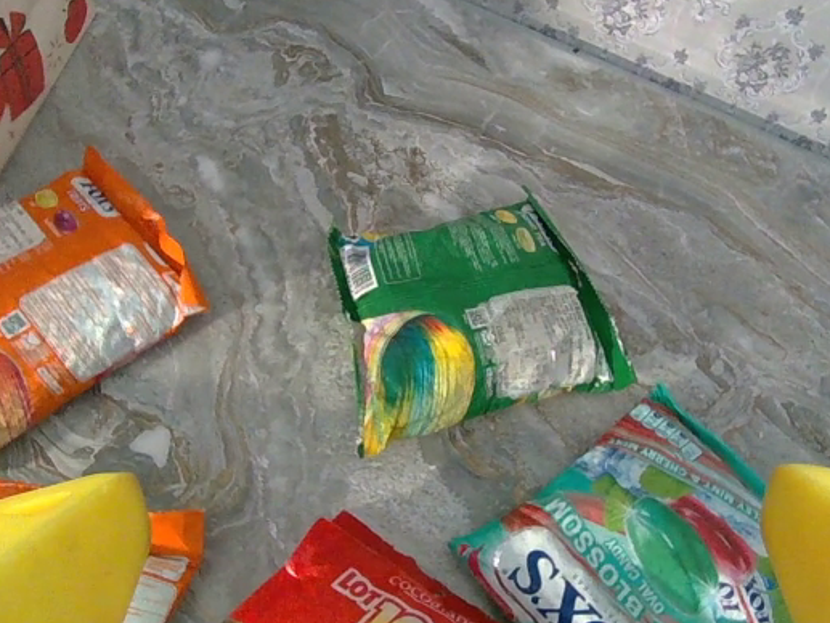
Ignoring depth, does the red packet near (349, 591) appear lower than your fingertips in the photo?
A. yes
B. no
A

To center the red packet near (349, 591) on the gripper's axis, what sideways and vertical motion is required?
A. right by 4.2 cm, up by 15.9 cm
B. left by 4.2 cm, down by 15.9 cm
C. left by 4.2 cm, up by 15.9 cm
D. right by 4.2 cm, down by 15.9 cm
B

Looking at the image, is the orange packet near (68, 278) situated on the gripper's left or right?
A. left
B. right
A

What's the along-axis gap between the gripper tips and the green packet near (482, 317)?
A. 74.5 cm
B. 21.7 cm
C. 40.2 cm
B

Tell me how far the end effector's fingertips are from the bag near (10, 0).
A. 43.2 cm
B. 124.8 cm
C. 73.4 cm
A

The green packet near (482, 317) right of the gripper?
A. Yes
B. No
A

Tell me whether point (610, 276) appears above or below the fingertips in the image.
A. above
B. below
A

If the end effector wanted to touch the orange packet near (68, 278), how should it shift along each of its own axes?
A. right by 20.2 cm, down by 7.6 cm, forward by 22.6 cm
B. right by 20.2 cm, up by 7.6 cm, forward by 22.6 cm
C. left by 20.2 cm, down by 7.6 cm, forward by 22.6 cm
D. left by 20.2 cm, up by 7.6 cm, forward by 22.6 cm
C

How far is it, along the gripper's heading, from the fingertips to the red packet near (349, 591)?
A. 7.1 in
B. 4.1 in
B

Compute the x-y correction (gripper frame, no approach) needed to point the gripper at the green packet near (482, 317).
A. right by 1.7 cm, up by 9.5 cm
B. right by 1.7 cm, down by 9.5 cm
B

